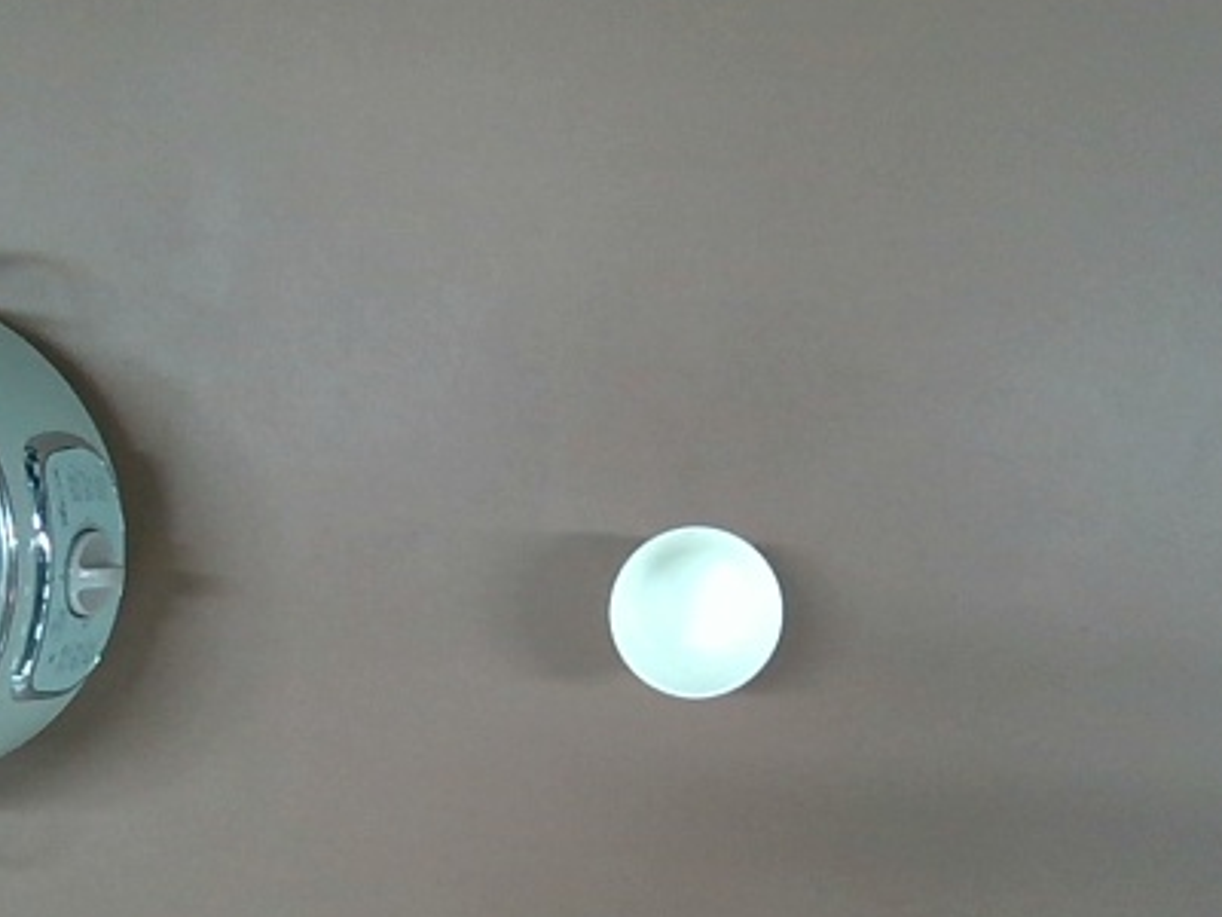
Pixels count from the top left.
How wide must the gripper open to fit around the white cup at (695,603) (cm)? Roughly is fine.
8 centimetres
